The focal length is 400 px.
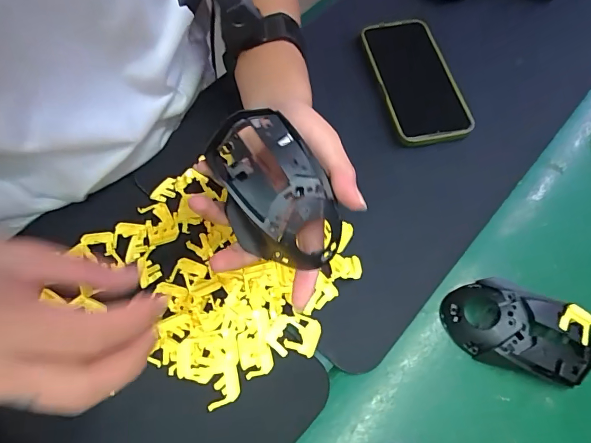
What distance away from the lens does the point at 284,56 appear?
0.349 m

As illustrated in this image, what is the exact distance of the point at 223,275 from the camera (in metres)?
0.343

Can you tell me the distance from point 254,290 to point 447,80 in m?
0.304

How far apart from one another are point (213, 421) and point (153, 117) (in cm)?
25.9

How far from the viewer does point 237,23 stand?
0.318 m

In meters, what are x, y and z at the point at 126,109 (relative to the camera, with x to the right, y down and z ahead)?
(-0.139, -0.092, 0.327)

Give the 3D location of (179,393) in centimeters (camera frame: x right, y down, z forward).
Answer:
(-9.4, 14.0, 32.3)

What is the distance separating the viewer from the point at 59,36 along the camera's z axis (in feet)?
0.817

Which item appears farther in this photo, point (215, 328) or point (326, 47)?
point (326, 47)

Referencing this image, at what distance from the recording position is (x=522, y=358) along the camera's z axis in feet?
1.034

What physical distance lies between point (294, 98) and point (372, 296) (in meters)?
0.178

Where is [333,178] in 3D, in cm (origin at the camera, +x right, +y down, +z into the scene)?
(2.5, -2.9, 27.1)

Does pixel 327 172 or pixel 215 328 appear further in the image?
pixel 215 328

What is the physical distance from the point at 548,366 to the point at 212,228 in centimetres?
29.4

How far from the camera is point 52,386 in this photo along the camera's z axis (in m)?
0.172

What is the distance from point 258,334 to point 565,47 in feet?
1.572

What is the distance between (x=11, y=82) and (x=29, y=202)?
163 millimetres

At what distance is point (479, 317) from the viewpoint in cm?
36.2

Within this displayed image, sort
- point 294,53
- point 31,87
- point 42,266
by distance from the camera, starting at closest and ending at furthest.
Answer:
point 42,266, point 31,87, point 294,53

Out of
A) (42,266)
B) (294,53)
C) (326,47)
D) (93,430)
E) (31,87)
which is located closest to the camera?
(42,266)

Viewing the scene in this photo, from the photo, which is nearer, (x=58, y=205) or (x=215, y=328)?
(x=215, y=328)

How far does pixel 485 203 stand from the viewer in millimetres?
390

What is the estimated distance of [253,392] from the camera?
323mm
